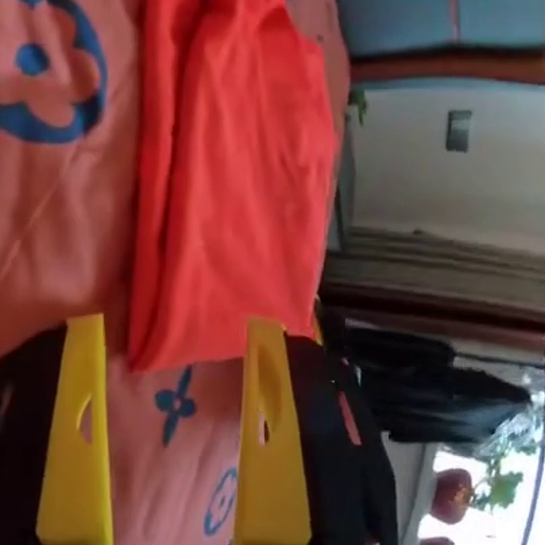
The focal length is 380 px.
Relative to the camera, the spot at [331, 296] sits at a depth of 167.5 cm.
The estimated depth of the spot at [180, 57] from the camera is 17.1 cm.
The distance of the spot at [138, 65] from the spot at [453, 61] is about 103.4 cm.
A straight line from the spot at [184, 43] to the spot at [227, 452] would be 30.5 cm long.
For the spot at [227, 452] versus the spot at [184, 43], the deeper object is the spot at [227, 452].
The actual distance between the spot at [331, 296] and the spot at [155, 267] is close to 154.8 cm.
